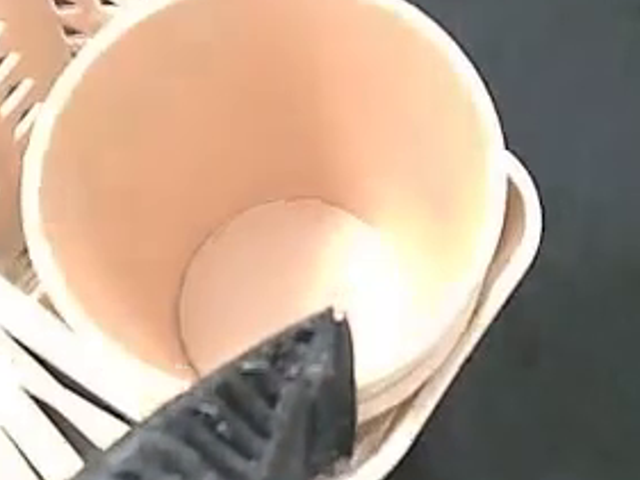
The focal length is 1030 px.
**Question:** Which is nearer to us in this shot, the spot at pixel x=231, y=412 or the spot at pixel x=12, y=128?
**Answer:** the spot at pixel x=231, y=412

**Question:** In this picture, how far from the camera is the spot at pixel x=586, y=310, in mm?
**Answer:** 341 millimeters

**Question:** Now determine: the spot at pixel x=613, y=135 or the spot at pixel x=324, y=333, which is farther from the camera?
**Answer:** the spot at pixel x=613, y=135

